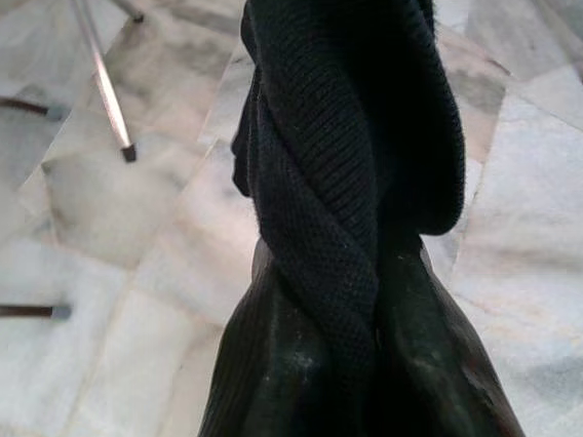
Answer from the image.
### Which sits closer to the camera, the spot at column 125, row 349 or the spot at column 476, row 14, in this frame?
The spot at column 125, row 349.

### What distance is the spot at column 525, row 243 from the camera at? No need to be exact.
0.77 m.

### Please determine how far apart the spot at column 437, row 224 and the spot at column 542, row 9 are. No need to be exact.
1.28 m.

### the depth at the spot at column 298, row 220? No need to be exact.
0.06 m.

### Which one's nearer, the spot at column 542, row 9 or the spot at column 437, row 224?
The spot at column 437, row 224.

